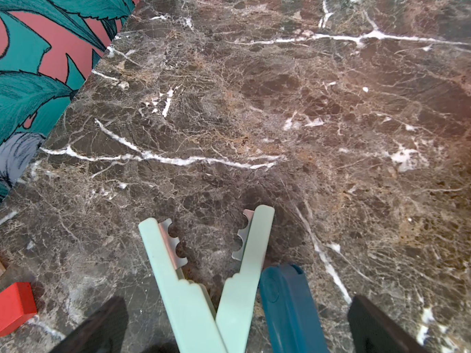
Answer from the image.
The Euclidean distance from the gripper fingertips to the red block located at 12,306 is 227 mm.
The planar move that aligns the end effector with the mint-green V-shaped pliers is 18 mm left and 82 mm down.
